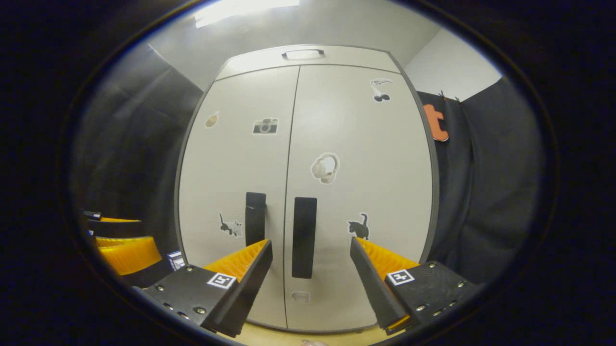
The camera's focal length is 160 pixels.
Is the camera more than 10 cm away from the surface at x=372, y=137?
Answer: Yep.
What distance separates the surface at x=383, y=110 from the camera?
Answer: 24.3 cm.
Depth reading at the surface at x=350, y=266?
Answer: 21.0 cm.
